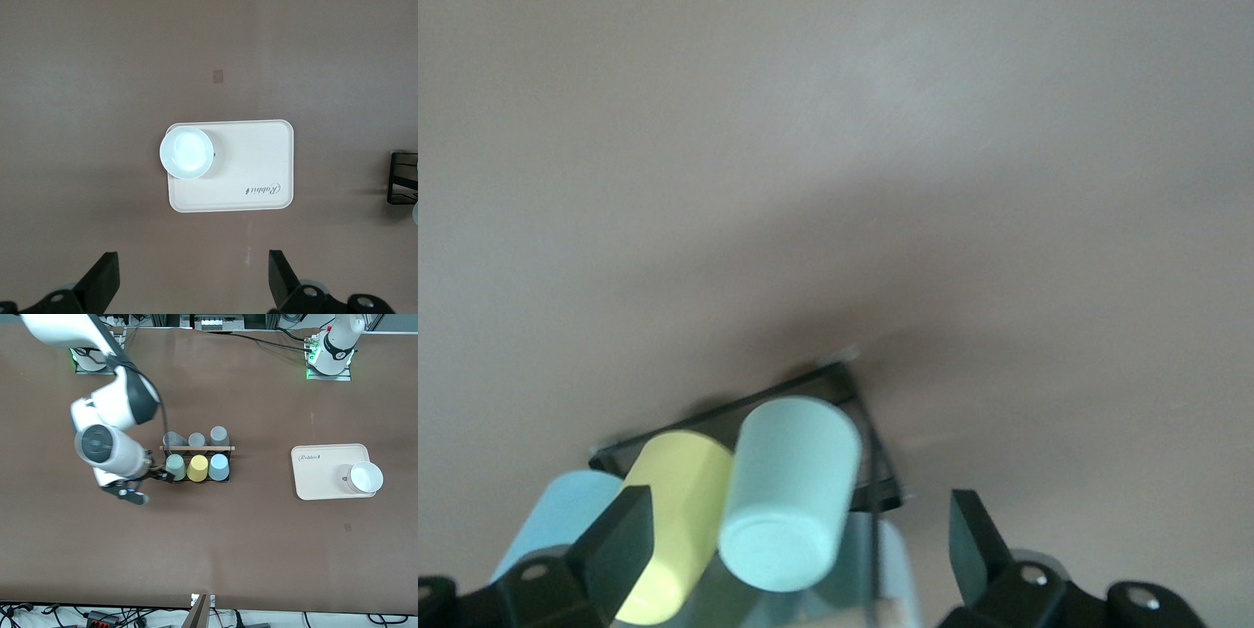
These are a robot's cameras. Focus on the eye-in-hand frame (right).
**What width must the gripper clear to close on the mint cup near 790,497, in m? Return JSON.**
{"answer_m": 0.064}

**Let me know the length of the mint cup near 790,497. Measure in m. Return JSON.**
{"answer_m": 0.103}

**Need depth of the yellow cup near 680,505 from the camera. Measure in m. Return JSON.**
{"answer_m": 0.278}

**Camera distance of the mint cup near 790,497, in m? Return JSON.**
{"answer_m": 0.245}

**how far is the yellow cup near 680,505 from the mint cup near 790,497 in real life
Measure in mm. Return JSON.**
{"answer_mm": 75}

